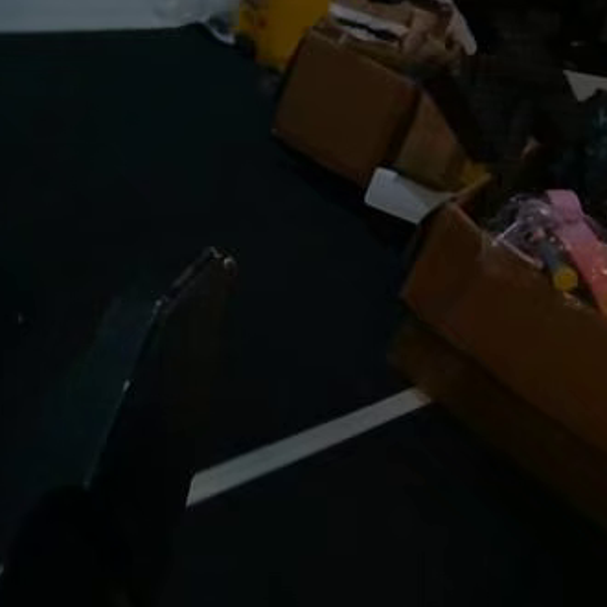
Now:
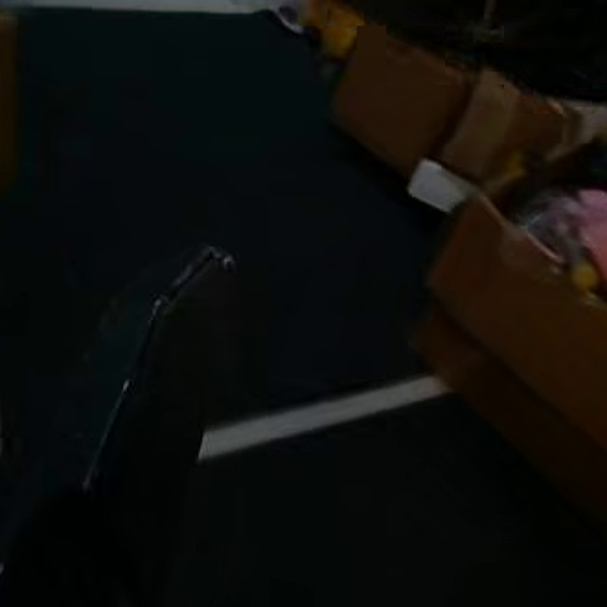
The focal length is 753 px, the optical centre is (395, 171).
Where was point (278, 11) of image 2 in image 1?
[208, 23]
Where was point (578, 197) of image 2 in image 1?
[547, 198]
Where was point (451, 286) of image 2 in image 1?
[428, 298]
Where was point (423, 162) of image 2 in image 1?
[378, 171]
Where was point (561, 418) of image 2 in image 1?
[548, 419]
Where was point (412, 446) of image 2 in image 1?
[403, 463]
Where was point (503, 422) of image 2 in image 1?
[488, 428]
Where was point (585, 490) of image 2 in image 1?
[576, 486]
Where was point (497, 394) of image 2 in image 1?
[481, 401]
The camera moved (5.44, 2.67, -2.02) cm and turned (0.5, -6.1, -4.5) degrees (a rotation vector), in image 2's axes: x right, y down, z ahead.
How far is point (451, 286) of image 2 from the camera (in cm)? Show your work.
Same point in image 1: (428, 298)
Lens distortion: small
Without the rotation = (428, 298) rotated by (-0.5, 6.1, 4.5) degrees = (499, 311)
Disparity in x = 499 - 451 = 48 px
Pixels from centre = 499 - 395 = 104 px
Depth = (focal length * move right - pixels from centre * move ahead) / disparity = (753 * 5.44 - 104 * (-2.02)) / 48 = (4096.32 - (-210.08)) / 48 = 4306.4 / 48 = 89.7 cm
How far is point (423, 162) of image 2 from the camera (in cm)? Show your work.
Same point in image 1: (378, 171)
Lens distortion: small
Without the rotation = (378, 171) rotated by (-0.5, 6.1, 4.5) degrees = (458, 179)
Disparity in x = 458 - 423 = 35 px
Pixels from centre = 458 - 395 = 63 px
Depth = (focal length * move right - pixels from centre * move ahead) / disparity = (753 * 5.44 - 63 * (-2.02)) / 35 = (4096.32 - (-127.26)) / 35 = 4223.58 / 35 = 120.7 cm
